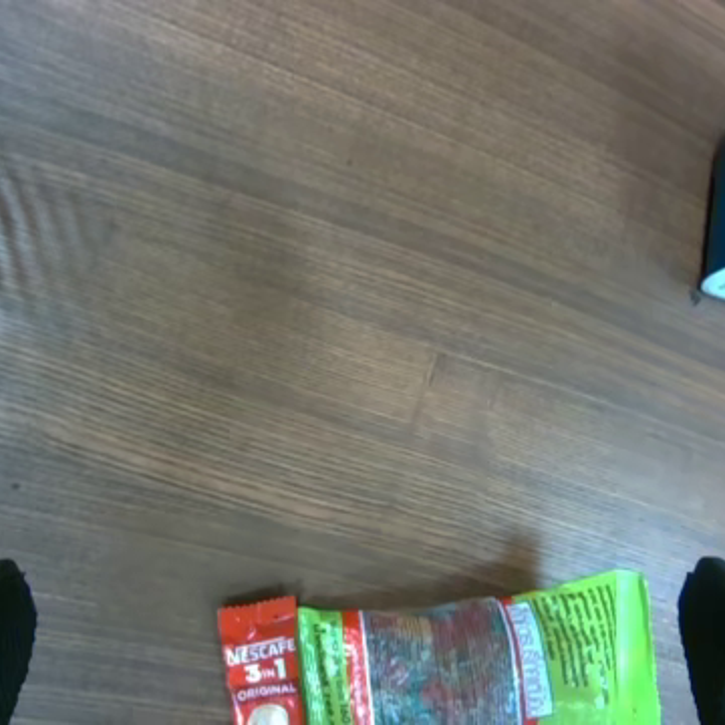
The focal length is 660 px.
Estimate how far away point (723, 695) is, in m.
0.09
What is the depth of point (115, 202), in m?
0.29
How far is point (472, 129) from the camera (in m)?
0.35
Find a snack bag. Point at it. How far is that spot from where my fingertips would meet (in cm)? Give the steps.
Where the fingertips would meet: pixel (355, 595), depth ≈ 9.5 cm
Snack bag: pixel (534, 657), depth ≈ 28.6 cm
Forward = object depth - fingertip depth = 28.6 - 9.5 = 19.1 cm
Right of the fingertips ≈ 7.7 cm
Down from the fingertips ≈ 9.5 cm
Total distance = √(forward² + right² + down²) = √(19.1² + 7.7² + 9.5²) = 22.7 cm
